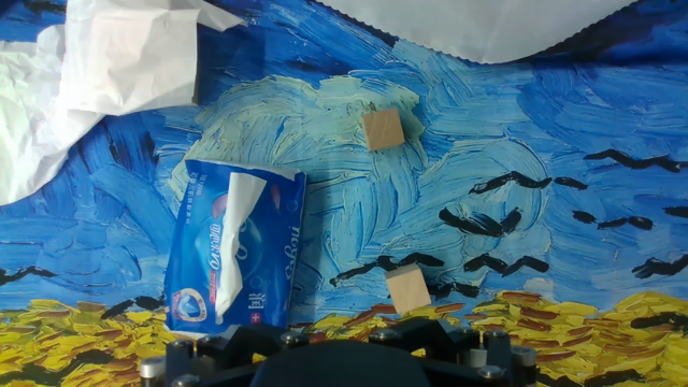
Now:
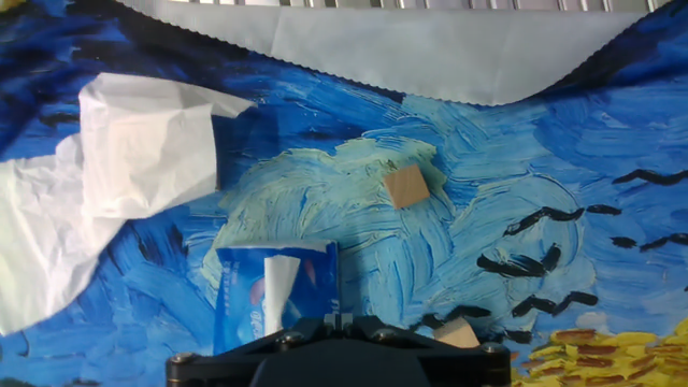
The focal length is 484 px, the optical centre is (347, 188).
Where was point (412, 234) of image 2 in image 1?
[381, 178]
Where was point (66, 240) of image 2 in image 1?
[37, 130]
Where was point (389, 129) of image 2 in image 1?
[376, 71]
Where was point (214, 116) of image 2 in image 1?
[200, 25]
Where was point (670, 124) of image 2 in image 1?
[650, 110]
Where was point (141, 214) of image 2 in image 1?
[115, 111]
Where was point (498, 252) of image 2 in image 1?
[461, 207]
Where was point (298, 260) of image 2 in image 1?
[264, 182]
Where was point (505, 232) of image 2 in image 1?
[472, 190]
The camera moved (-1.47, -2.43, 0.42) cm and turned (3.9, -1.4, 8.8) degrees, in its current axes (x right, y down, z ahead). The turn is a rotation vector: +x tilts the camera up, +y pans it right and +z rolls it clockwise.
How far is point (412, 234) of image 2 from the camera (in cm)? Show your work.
Match in image 1: (381, 178)
Lens distortion: small
Corrected for the turn = (381, 178) rotated by (-3.9, 1.4, -8.8) degrees = (393, 205)
Parallax in y = 205 - 234 = -29 px
Pixels from centre = 205 - 188 = 17 px
Depth = (focal length · move down - pixels from centre · move ahead) / parallax = (484 · (-2.43) - 17 · 0.42) / (-29) = (-1176.12 - 7.14) / (-29) = -1183.26 / (-29) = 40.8 cm
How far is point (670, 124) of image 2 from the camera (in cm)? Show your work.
Match in image 1: (650, 110)
Lens distortion: small
Corrected for the turn = (650, 110) rotated by (-3.9, 1.4, -8.8) degrees = (650, 96)
Parallax in y = 96 - 124 = -28 px
Pixels from centre = 96 - 188 = -92 px
Depth = (focal length · move down - pixels from centre · move ahead) / parallax = (484 · (-2.43) - (-92) · 0.42) / (-28) = (-1176.12 - (-38.64)) / (-28) = -1137.48 / (-28) = 40.6 cm
